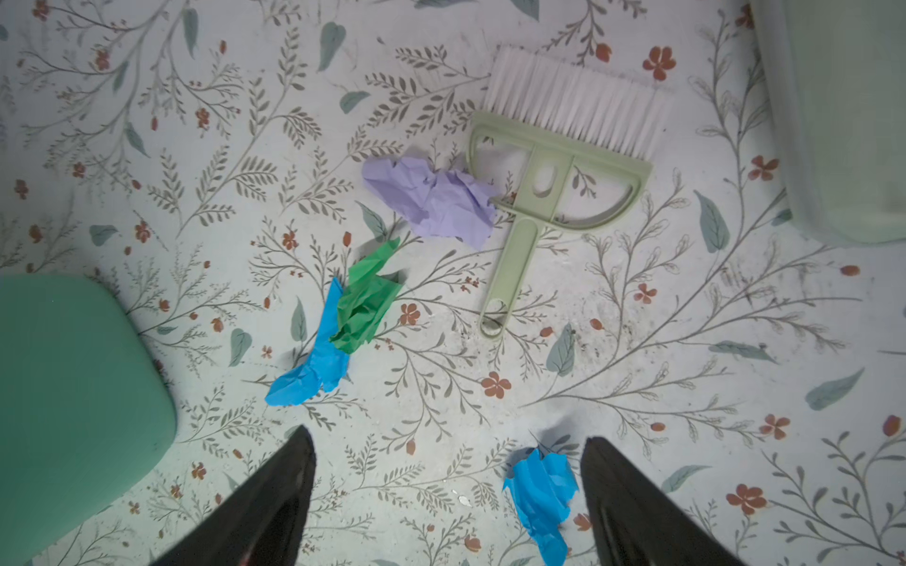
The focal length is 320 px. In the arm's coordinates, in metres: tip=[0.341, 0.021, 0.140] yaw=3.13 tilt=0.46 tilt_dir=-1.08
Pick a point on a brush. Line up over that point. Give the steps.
Brush: at (554, 161)
Spot straight below the gripper: (489, 342)
Gap right in the picture ≈ 0.040 m
Gap up in the picture ≈ 0.109 m
Picture right, in the arm's axes = (cos(yaw), sin(yaw)) = (cos(3.13), sin(3.13)) = (-1.000, 0.012)
Picture up, in the arm's axes = (-sin(yaw), cos(yaw)) = (-0.012, -1.000)
Move = gap right · picture right + gap up · picture up = 0.040 · (-1.000, 0.012) + 0.109 · (-0.012, -1.000) = (-0.041, -0.109) m
New position = tip + move = (0.341, 0.021) + (-0.041, -0.109) = (0.300, -0.088) m
Length of the move = √((-0.041)² + (-0.109)²) = 0.116 m
Already lined up (within 0.02 m)? 0.116 ≥ 0.02, so no
